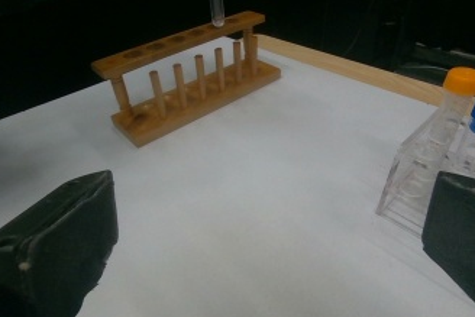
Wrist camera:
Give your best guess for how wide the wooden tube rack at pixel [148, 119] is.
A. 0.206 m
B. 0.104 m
B
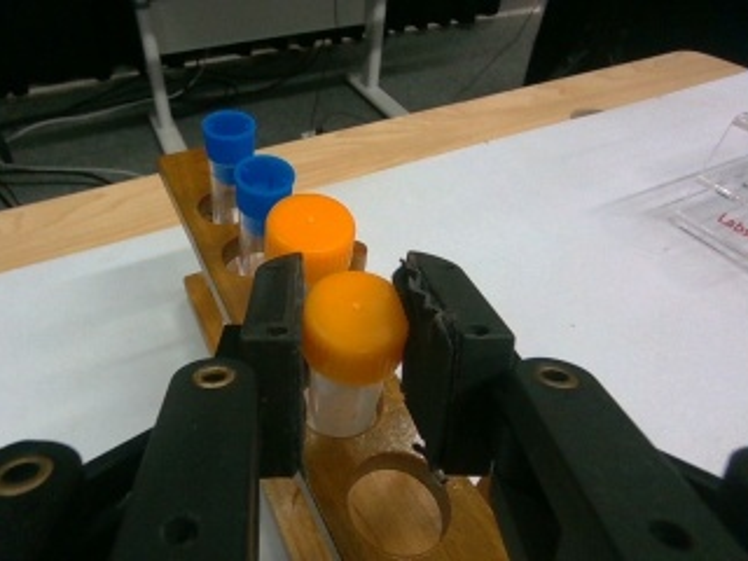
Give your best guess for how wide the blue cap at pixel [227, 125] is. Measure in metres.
0.015 m
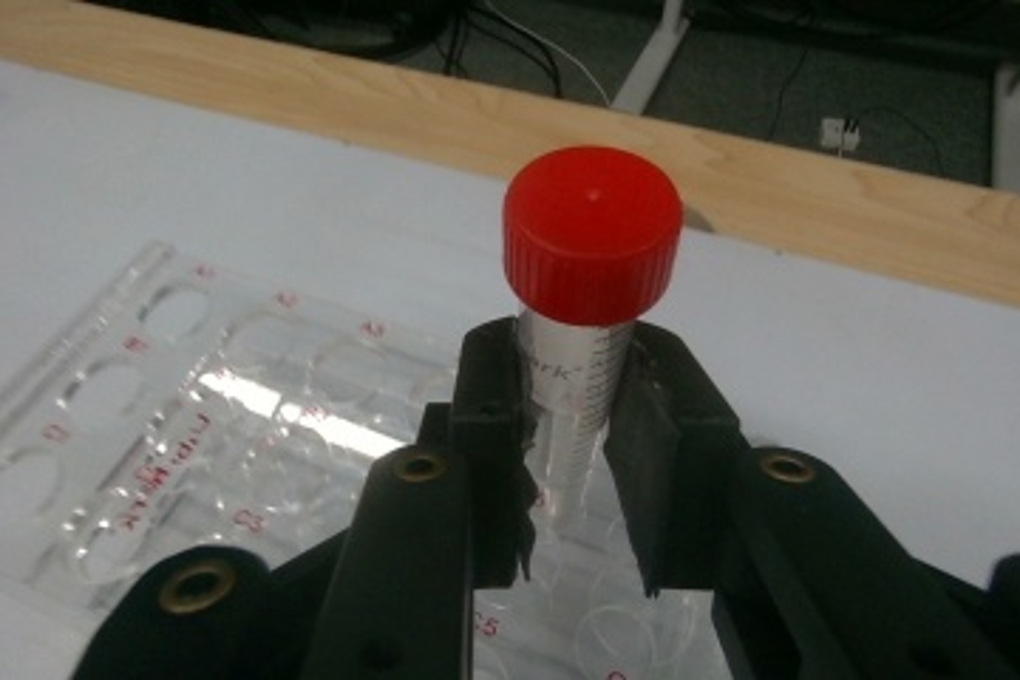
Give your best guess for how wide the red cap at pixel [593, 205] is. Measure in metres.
0.017 m
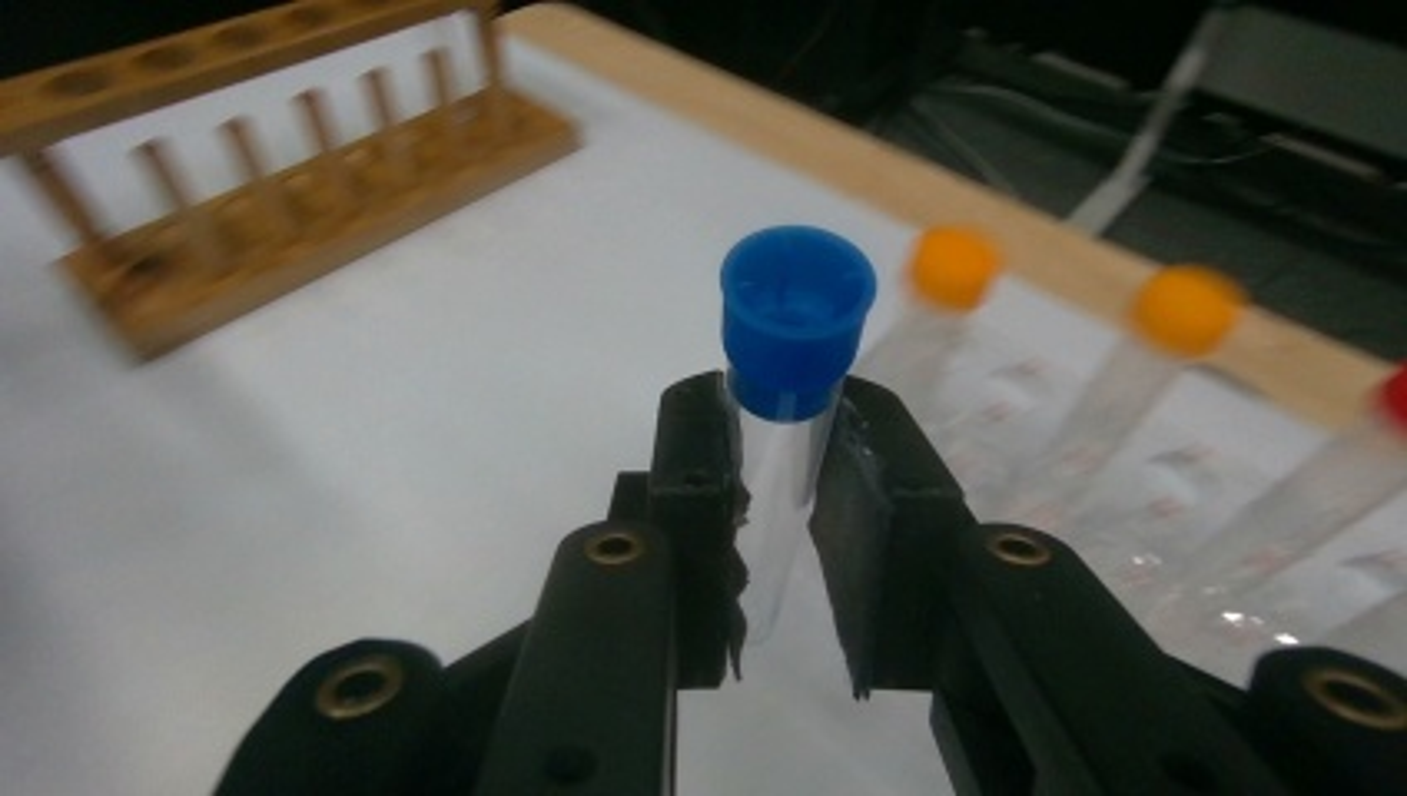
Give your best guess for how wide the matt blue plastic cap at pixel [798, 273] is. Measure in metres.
0.012 m
